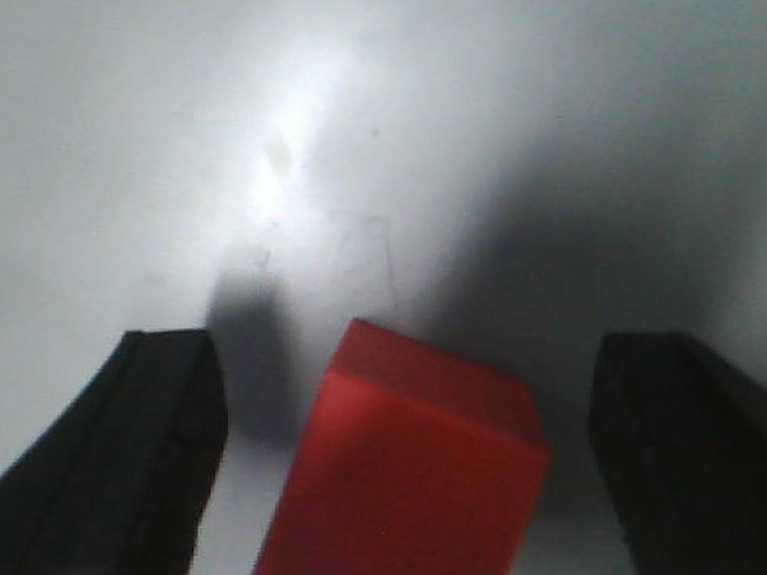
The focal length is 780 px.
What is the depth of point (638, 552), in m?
0.09
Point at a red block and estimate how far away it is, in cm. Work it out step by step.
Location: (420, 465)
Edges: (299, 449), (522, 530)
Size in the image = √((522 - 299)² + (530 - 449)²) = 237 px
Real size ≈ 3.4 cm
Depth = focal length · real size / size in the image = 780 · 3.4 / 237 = 11.2 cm
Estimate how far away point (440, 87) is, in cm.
15.5
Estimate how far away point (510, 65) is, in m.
0.15
